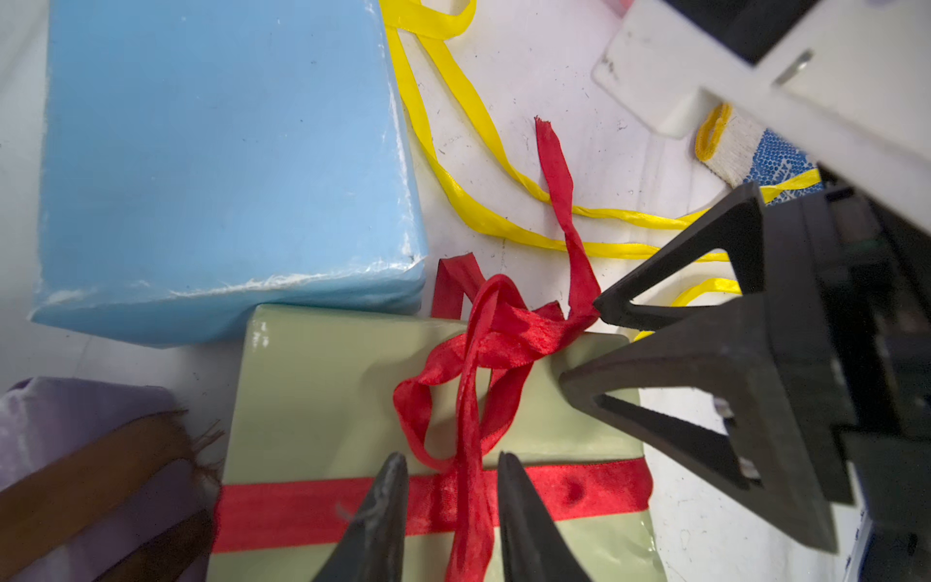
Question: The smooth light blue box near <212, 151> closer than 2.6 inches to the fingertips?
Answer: Nope

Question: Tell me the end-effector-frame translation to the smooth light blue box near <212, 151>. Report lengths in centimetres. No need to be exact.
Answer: Left 9 centimetres, then up 7 centimetres, then forward 7 centimetres

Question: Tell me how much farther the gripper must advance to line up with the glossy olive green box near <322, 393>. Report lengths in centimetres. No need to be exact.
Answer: 3 centimetres

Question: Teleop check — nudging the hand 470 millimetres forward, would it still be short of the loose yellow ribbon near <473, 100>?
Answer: Nope

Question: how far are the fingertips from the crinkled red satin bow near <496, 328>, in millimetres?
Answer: 55 millimetres

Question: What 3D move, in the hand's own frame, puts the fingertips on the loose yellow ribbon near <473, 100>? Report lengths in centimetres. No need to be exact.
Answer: Right 1 centimetre, then up 9 centimetres, then forward 21 centimetres

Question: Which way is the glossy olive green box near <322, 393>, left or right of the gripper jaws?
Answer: Left

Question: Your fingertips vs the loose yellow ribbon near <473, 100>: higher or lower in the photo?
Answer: Lower

